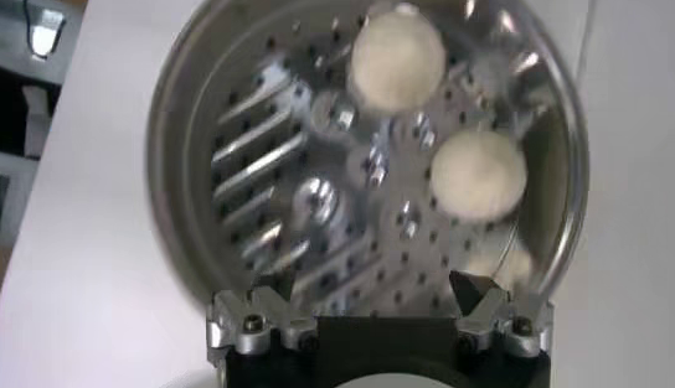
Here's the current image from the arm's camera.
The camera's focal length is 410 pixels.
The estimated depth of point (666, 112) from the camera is 53 centimetres.
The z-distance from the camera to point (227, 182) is 32 centimetres.
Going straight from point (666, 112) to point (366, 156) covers 48 centimetres.
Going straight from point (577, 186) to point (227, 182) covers 26 centimetres.
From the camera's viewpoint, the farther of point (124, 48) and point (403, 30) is point (124, 48).
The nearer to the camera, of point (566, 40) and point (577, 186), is point (577, 186).
